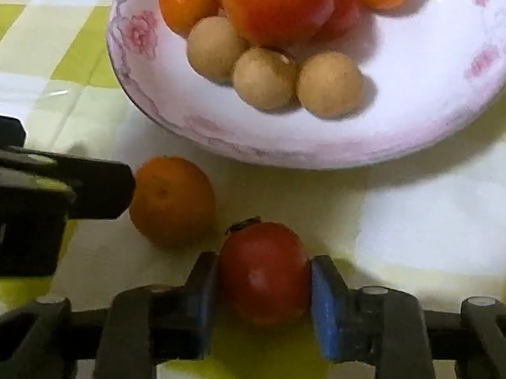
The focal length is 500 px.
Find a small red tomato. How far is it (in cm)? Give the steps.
Location: (263, 271)
Endpoints: (261, 221), (268, 327)
Apparent span = sqrt((268 - 261)^2 + (327 - 221)^2) = 106 px
True span ≈ 2.9 cm
Distance = focal length * true span / apparent span = 500 * 2.9 / 106 = 13.7 cm
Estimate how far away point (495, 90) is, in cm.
15.5
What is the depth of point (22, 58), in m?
0.249
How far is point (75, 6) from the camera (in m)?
0.267
